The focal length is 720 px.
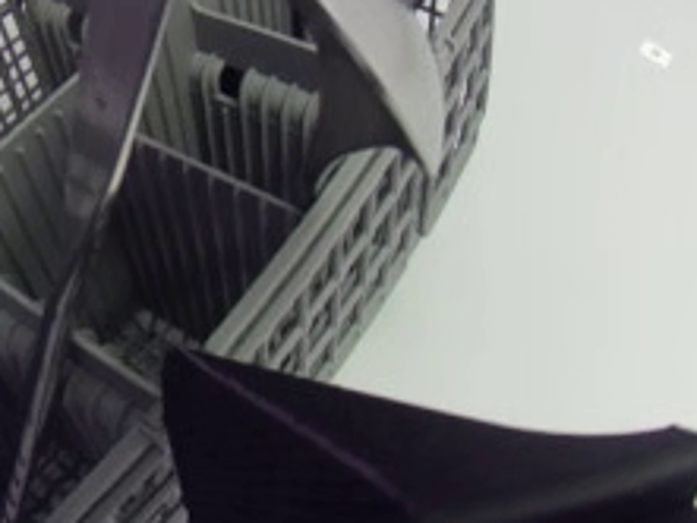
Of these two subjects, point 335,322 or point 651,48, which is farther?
point 651,48

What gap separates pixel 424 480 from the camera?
6.6 cm

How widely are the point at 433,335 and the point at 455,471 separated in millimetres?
200

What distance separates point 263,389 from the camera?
3.90 inches

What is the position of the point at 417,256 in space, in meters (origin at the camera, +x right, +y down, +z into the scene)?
(0.028, -0.001, 0.286)

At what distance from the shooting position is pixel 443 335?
0.27m

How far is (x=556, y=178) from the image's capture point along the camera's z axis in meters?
0.31

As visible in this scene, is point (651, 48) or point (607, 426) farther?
point (651, 48)

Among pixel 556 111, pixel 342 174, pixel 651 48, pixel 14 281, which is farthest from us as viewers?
pixel 651 48

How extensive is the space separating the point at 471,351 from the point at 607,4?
24.1 cm

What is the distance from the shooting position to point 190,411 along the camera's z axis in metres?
0.12

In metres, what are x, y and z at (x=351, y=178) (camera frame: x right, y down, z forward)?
(0.001, -0.017, 0.154)

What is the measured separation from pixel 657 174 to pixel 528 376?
0.411 feet

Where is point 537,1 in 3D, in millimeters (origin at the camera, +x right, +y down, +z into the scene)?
(118, -139, 386)

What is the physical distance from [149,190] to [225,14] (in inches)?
2.62

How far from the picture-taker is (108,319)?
8.93 inches

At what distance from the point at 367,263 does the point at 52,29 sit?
14.1cm

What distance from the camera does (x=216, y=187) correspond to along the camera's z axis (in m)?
0.17

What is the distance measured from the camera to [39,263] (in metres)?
0.19

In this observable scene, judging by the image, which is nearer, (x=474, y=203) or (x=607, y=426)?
(x=607, y=426)

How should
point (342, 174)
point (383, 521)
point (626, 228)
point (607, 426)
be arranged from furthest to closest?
point (626, 228) → point (607, 426) → point (342, 174) → point (383, 521)

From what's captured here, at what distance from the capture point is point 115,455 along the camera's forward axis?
12.0cm

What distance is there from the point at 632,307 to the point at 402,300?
3.84 inches
